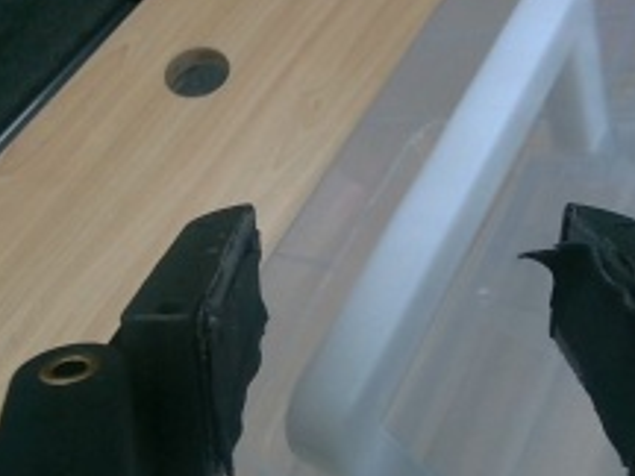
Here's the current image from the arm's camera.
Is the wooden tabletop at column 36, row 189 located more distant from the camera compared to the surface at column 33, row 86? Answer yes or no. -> no
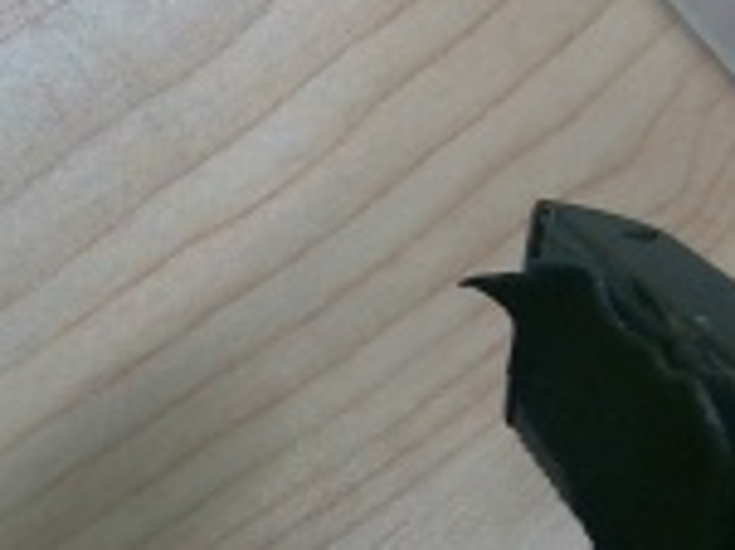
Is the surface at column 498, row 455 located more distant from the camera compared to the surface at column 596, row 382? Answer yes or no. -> yes
